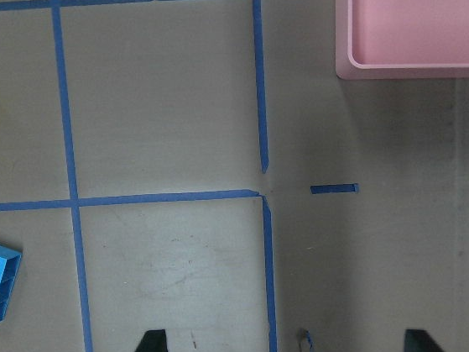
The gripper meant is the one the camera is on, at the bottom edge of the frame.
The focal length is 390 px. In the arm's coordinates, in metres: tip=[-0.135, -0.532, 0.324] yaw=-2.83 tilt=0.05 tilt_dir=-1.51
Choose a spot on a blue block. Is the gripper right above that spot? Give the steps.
Blue block: at (0, 282)
Going straight down, the gripper lands at: (266, 225)
Error right in the image ≈ -0.324 m
Error up in the image ≈ -0.061 m
Image right, in the arm's axes = (cos(yaw), sin(yaw)) = (cos(-2.83), sin(-2.83)) = (-0.952, -0.307)
Image up, in the arm's axes = (-sin(yaw), cos(yaw)) = (0.307, -0.952)
Move = error right × image right + error up × image up = -0.324 × (-0.952, -0.307) + (-0.061) × (0.307, -0.952) = (0.290, 0.158) m
Target = tip + move = (-0.135, -0.532) + (0.290, 0.158) = (0.155, -0.374) m
Length of the move = √(0.290² + 0.158²) = 0.330 m
Lined up (within 0.02 m)? 0.330 ≥ 0.02, so no
